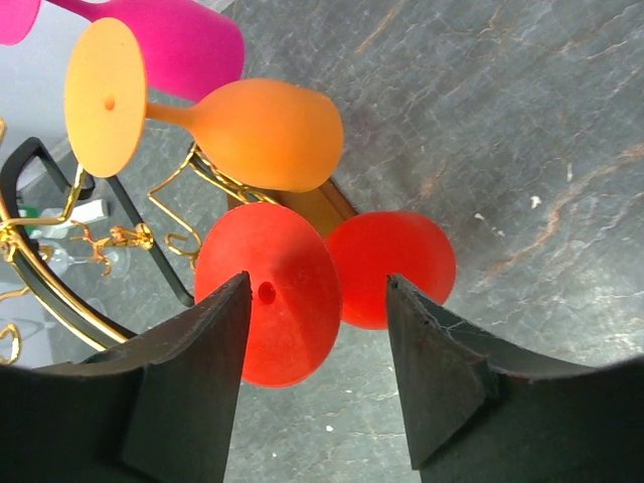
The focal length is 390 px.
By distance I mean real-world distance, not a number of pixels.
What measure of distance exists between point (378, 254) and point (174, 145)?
462 mm

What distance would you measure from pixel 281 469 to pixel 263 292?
417 millimetres

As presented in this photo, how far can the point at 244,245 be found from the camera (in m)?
0.164

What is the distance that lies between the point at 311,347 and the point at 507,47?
1.089 ft

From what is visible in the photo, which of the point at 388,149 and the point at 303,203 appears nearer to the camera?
the point at 388,149

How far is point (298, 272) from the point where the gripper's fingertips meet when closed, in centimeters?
0.9

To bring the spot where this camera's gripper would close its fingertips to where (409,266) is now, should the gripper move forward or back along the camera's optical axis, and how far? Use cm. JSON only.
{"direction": "forward", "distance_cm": 7.9}

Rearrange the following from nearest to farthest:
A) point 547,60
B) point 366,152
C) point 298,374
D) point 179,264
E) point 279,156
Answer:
point 298,374
point 279,156
point 547,60
point 366,152
point 179,264

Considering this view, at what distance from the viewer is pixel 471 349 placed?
0.081 m

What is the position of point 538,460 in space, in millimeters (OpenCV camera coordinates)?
(30, 30, 53)

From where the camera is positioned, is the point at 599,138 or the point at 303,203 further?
the point at 303,203

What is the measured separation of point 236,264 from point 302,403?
35.1 centimetres

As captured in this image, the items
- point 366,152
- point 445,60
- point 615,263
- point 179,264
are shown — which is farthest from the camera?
point 179,264

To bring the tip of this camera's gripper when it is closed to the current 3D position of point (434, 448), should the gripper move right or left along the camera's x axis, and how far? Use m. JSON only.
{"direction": "right", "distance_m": 0.028}

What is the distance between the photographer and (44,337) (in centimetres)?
81.3

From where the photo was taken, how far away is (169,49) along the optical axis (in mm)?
300

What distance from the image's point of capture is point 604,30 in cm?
30.6

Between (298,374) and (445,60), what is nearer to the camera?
(298,374)

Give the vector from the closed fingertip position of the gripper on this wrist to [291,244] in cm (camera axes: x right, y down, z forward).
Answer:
(-1.0, -1.6, 0.3)

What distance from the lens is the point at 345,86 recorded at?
428mm

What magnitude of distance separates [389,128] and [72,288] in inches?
26.59

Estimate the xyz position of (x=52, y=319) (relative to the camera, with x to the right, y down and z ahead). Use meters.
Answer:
(-0.549, 0.157, 0.794)

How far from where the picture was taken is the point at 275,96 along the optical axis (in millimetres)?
259

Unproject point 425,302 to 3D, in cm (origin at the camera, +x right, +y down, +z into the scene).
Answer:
(3.0, 1.7, 11.3)

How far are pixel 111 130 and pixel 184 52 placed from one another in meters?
0.151

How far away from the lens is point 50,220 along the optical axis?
22.9 cm

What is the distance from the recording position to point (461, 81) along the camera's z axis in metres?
0.364
